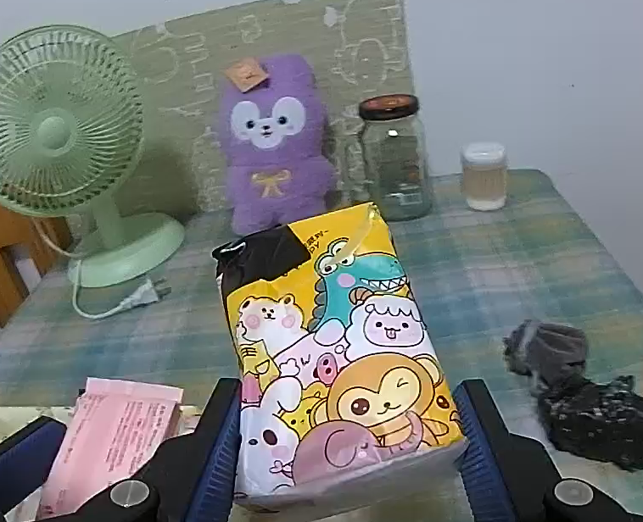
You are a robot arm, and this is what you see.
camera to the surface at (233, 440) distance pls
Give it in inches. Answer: Looks like 4.1 in.
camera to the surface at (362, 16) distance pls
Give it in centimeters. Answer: Its depth is about 61.7 cm.
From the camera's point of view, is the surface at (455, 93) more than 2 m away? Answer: no
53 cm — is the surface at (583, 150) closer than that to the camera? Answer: no
